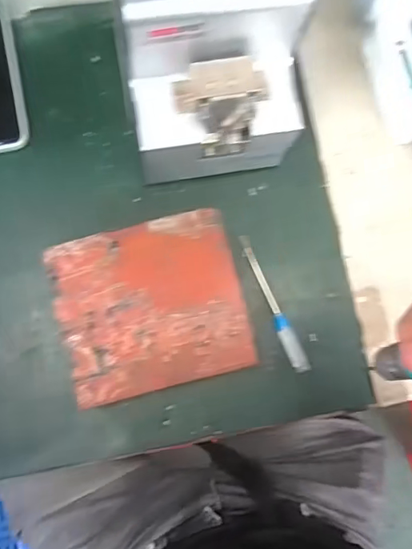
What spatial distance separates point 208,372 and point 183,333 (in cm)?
3.6

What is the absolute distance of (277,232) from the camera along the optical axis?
43.3cm

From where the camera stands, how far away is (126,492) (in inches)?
21.15

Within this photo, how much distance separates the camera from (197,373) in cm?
36.5

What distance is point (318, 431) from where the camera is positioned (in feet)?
1.834

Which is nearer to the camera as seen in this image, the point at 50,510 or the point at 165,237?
the point at 165,237

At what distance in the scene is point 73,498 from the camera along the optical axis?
1.705 ft

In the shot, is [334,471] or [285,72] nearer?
[285,72]

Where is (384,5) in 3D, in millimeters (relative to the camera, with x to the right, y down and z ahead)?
(151, -229, 428)

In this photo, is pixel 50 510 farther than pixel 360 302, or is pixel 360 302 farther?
pixel 50 510

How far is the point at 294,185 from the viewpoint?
0.442 metres

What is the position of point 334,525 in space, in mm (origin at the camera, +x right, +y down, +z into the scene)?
(136, 268, 508)

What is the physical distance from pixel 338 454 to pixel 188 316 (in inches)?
11.78

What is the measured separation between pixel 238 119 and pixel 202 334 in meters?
0.162

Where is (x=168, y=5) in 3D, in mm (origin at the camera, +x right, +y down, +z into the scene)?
(-24, -166, 302)

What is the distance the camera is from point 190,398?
39.9 cm

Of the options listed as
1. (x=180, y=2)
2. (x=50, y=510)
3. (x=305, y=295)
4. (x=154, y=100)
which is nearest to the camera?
(x=180, y=2)

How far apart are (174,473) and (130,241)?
1.253ft

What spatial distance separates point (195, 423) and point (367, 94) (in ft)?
1.114

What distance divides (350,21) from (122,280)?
33.8 cm

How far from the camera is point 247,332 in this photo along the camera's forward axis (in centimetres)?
37.7

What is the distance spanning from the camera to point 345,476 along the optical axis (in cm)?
53.5

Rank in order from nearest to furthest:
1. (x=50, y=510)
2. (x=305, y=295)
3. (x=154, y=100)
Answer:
(x=154, y=100)
(x=305, y=295)
(x=50, y=510)
